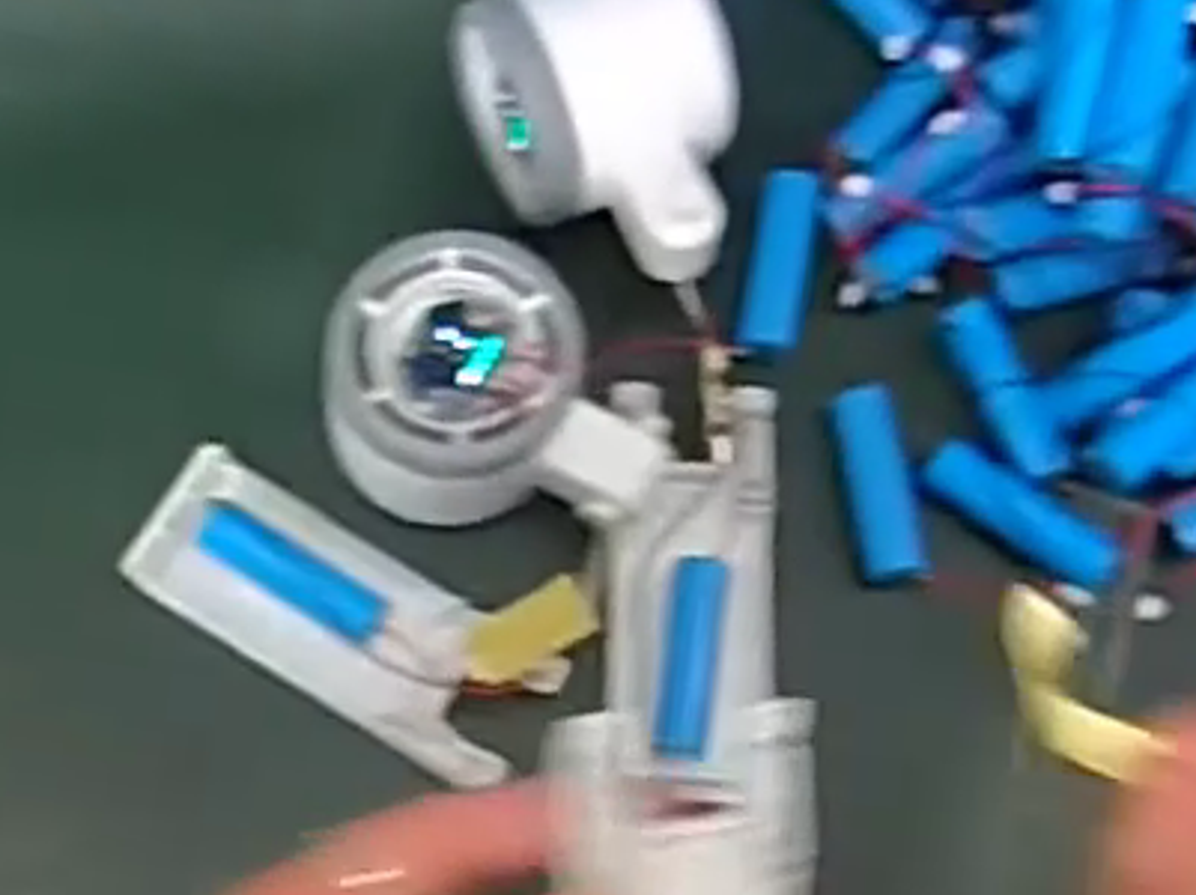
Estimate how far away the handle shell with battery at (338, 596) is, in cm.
44.3
